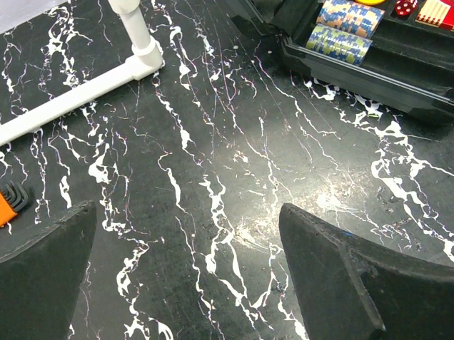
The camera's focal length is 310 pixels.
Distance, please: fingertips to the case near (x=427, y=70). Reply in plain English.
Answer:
About 36.6cm.
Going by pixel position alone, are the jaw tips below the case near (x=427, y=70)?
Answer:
Yes.
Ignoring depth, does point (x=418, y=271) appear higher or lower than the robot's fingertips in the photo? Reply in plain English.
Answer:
In the photo, point (x=418, y=271) appears lower than the robot's fingertips.
